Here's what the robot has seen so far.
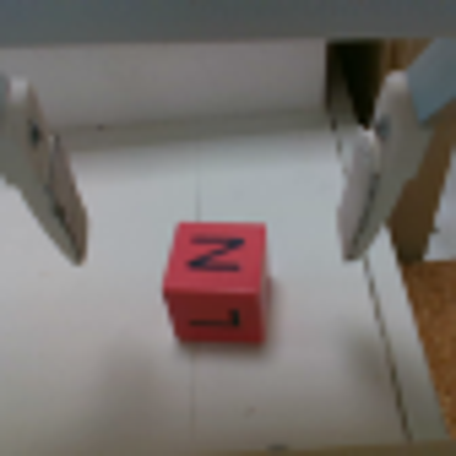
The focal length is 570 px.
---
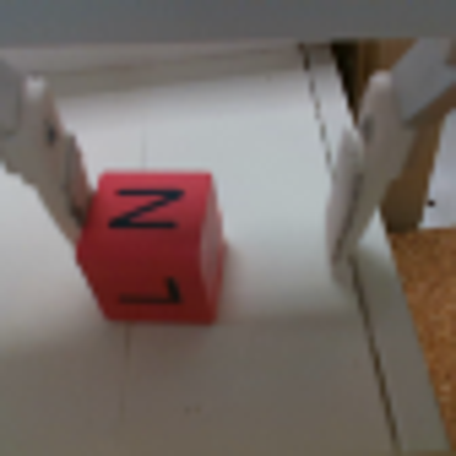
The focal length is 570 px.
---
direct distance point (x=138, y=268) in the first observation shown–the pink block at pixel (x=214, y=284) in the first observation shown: 6 centimeters.
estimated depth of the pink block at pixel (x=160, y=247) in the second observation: 16 centimeters.
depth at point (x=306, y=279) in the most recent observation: 19 centimeters.
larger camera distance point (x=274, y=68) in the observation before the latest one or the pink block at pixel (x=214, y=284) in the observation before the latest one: Point (x=274, y=68) in the observation before the latest one.
